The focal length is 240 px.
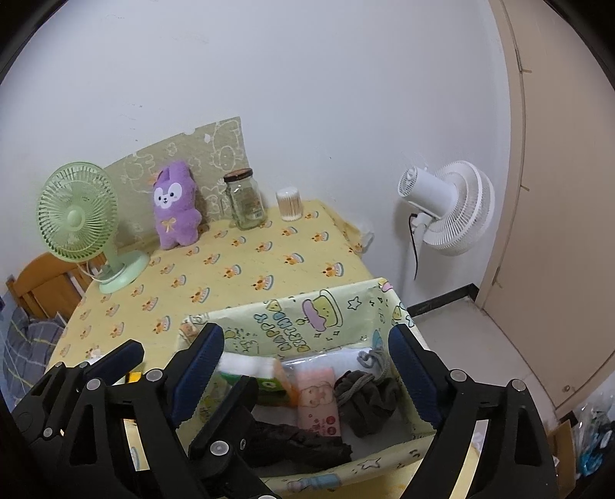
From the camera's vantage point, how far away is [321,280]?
14.52 inches

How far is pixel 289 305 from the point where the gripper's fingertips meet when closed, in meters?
0.075

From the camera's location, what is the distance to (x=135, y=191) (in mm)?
539

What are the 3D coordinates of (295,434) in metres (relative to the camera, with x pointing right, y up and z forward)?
(-0.007, -0.130, 0.145)

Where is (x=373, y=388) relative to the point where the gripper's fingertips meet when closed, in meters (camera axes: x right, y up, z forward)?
(0.056, -0.068, 0.043)

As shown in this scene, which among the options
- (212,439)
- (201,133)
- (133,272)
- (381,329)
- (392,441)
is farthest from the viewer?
(201,133)

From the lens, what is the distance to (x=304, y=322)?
212 millimetres

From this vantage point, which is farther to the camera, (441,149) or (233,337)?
(441,149)

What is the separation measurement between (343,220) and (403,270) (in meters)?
0.376

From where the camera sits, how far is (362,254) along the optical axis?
82.0cm

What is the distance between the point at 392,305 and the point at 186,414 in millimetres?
167

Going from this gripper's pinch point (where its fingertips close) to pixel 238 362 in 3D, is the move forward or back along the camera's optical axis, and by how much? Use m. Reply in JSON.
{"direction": "forward", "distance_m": 0.046}

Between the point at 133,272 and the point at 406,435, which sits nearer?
the point at 406,435

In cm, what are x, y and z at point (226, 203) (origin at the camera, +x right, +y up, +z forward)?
(-22.4, 16.9, 63.4)

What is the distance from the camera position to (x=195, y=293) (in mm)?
386

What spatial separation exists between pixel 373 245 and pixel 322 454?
74.1cm

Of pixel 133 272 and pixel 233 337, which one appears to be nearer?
pixel 233 337

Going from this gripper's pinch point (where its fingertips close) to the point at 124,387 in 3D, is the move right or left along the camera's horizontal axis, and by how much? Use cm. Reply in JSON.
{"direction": "left", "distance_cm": 6.7}

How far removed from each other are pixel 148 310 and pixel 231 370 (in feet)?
0.994

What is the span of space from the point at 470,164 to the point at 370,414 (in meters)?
0.655

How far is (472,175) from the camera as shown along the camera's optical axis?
18.85 inches

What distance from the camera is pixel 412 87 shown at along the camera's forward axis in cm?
51.9

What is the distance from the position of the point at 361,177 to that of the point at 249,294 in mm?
499

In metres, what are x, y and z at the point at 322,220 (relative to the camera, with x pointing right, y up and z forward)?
(0.039, 0.098, 0.541)

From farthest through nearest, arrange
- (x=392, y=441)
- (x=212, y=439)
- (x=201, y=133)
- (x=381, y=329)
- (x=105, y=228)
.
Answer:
(x=201, y=133), (x=105, y=228), (x=381, y=329), (x=392, y=441), (x=212, y=439)

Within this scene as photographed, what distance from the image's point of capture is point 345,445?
14.1 cm

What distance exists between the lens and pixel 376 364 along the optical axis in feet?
0.743
